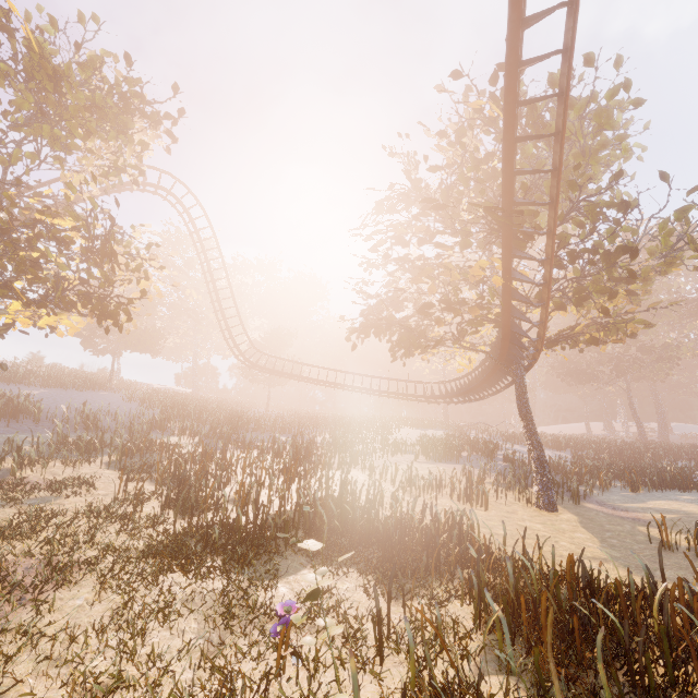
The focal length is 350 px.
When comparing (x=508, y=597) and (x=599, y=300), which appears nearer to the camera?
(x=508, y=597)

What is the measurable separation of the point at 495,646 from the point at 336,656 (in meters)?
2.83

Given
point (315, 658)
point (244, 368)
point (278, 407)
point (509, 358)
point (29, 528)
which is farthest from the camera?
point (278, 407)

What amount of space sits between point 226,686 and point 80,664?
2243 mm

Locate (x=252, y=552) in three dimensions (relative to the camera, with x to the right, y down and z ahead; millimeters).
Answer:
(-2409, 5077, 8711)

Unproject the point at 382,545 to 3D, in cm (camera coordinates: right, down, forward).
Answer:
(86, 511, 905)

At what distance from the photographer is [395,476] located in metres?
16.2

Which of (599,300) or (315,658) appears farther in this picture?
(599,300)

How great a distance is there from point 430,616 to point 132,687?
498cm

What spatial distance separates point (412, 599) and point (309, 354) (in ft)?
230

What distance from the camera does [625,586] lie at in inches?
305

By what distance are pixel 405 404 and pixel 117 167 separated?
68.8m

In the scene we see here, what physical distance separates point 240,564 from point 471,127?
1715cm

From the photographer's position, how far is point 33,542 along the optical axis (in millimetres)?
8242

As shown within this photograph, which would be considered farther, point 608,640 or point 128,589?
point 128,589

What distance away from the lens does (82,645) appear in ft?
17.8

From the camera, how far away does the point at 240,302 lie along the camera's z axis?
5444cm

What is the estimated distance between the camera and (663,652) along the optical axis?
16.8 ft

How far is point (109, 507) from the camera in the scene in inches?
396

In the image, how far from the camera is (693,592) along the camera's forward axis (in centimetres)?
707

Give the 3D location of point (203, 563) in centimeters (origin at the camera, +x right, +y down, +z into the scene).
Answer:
(-332, 489, 796)

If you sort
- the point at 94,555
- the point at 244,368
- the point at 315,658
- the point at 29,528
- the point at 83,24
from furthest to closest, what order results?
the point at 244,368, the point at 83,24, the point at 29,528, the point at 94,555, the point at 315,658

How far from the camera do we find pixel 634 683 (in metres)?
4.93
